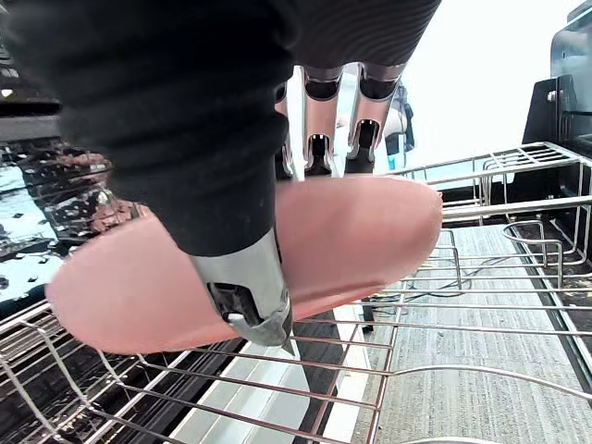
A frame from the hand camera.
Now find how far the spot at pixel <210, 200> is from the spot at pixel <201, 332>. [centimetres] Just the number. 7.9
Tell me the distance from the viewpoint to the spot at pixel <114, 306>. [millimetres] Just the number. 118
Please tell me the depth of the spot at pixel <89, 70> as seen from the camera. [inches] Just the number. 1.8
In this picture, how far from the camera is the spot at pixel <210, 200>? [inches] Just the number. 2.6
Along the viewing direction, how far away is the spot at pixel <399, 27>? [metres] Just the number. 0.074
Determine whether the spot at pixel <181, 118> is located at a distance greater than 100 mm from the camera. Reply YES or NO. NO
